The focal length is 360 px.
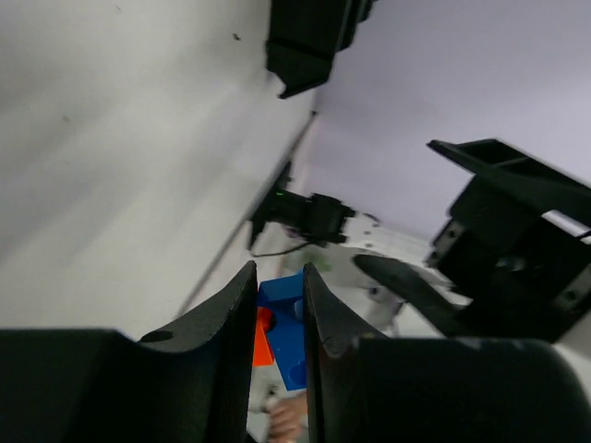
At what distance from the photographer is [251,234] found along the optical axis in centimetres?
60.2

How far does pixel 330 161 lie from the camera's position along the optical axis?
36.09 inches

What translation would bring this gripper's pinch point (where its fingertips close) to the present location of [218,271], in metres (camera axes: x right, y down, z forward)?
(-0.099, 0.049, 0.350)

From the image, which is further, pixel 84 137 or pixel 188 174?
pixel 188 174

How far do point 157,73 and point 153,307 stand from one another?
218 mm

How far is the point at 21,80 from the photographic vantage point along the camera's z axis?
14.8cm

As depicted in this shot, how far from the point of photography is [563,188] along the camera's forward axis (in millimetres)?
190

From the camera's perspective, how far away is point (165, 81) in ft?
0.801

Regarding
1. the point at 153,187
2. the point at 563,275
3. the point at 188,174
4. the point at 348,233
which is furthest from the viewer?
the point at 348,233

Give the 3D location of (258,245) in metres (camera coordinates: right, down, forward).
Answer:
(-0.071, 0.042, 0.713)

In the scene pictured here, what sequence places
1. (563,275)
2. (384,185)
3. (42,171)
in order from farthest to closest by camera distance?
(384,185)
(563,275)
(42,171)

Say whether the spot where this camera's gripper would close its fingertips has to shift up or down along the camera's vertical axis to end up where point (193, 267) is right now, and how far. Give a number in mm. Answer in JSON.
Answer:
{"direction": "down", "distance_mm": 32}

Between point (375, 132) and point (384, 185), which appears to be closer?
point (375, 132)

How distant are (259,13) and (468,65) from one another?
0.500 meters

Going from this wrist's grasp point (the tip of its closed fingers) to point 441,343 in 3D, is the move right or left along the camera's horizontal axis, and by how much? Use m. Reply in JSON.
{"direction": "right", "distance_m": 0.020}

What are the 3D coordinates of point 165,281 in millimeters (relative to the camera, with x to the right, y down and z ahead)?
(-126, 57, 354)

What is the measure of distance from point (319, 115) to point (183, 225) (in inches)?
22.75

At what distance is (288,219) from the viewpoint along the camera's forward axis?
2.124 ft

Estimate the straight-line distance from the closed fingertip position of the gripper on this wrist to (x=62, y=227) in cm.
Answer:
13.2

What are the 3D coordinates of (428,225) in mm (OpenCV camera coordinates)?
(352, 5, 949)

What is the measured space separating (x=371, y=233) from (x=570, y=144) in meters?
0.465

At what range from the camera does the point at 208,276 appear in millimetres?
473

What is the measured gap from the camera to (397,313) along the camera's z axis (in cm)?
86.2

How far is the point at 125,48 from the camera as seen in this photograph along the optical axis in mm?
197

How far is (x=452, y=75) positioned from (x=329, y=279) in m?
0.799

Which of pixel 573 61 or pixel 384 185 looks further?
pixel 384 185

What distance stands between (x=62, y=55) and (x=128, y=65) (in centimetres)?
4.7
